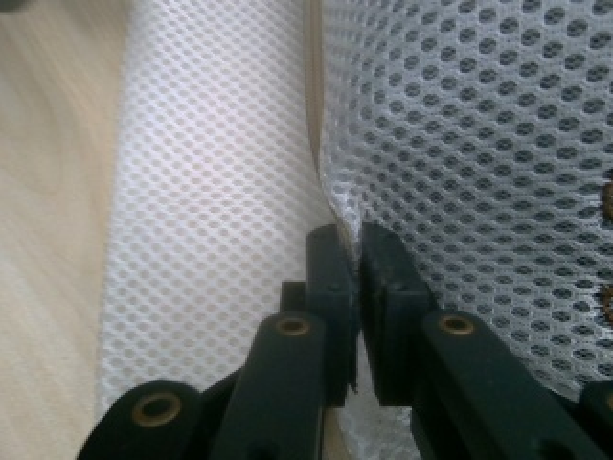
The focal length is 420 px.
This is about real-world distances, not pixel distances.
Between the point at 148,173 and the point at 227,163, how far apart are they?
0.084 feet

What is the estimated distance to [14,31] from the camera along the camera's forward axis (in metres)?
0.15

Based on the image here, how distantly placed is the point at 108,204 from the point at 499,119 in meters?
0.12

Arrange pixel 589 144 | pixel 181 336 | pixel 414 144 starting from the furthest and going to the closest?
pixel 181 336
pixel 414 144
pixel 589 144

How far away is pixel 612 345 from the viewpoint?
0.239 ft

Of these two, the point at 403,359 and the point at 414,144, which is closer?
the point at 403,359

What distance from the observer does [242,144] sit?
0.14 m

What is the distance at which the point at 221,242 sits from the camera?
13.4 centimetres

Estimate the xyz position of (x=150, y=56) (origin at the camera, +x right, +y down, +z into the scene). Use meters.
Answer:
(-0.053, -0.060, 0.143)

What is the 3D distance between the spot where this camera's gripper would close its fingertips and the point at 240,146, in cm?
5.4

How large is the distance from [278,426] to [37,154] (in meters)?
0.14

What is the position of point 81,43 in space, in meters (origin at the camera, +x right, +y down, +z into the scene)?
(-0.081, -0.067, 0.150)

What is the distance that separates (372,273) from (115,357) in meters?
0.09

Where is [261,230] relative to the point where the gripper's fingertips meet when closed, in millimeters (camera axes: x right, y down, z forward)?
(-24, -6, 24)

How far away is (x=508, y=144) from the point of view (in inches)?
3.53

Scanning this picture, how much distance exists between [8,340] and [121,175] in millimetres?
62

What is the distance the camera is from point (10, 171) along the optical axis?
140 millimetres

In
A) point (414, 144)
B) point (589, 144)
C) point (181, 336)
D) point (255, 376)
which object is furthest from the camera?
point (181, 336)

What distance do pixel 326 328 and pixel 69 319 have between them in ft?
0.32

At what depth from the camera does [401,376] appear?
0.251 ft

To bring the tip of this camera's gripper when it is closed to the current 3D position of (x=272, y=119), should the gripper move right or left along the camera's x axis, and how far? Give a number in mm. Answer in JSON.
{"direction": "left", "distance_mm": 21}

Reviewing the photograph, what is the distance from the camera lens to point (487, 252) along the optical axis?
8.5cm

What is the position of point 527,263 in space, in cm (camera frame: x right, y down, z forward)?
(4.4, 0.7, 8.2)

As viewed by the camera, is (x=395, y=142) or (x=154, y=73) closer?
(x=395, y=142)

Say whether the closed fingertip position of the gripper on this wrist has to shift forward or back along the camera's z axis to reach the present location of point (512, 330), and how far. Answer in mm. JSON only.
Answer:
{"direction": "back", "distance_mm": 30}

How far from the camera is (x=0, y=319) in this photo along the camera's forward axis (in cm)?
13.1

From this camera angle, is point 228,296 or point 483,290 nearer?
point 483,290
